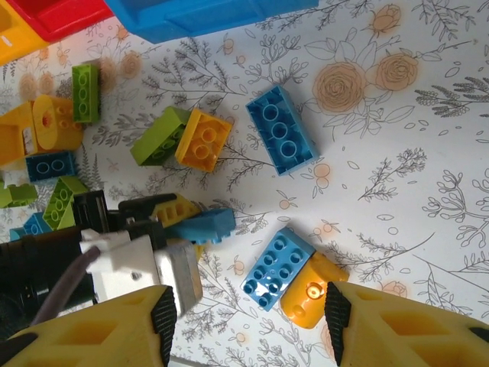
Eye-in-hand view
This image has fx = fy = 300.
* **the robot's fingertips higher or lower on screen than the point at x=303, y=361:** higher
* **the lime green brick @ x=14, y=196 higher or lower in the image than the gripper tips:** higher
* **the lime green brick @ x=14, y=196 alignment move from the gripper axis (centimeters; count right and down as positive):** -30, +10
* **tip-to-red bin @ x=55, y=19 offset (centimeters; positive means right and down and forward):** -20, -10, +28
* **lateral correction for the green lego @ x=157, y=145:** left
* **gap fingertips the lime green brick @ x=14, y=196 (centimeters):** 41
